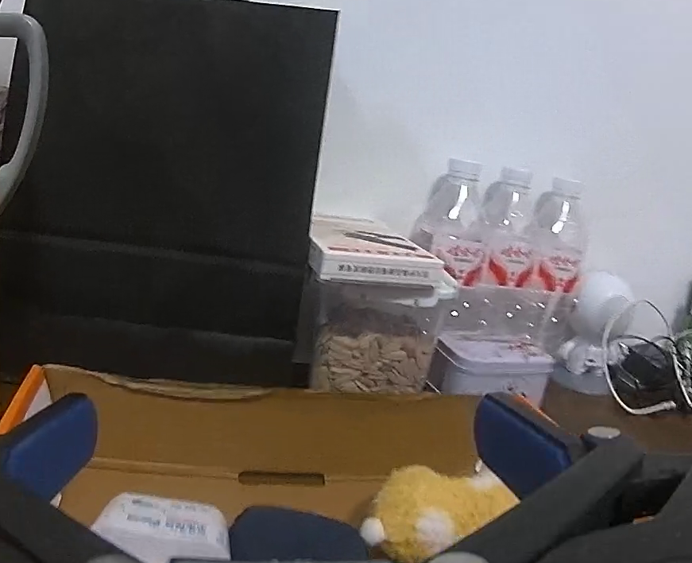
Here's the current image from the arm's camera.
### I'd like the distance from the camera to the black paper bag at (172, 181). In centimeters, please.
43.5 centimeters

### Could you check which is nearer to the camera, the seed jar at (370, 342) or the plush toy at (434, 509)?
the plush toy

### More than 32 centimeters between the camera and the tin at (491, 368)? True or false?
true

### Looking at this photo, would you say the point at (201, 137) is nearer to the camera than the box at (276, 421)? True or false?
false

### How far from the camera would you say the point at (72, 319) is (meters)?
0.439 meters

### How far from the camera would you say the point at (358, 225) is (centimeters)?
54.5 centimeters

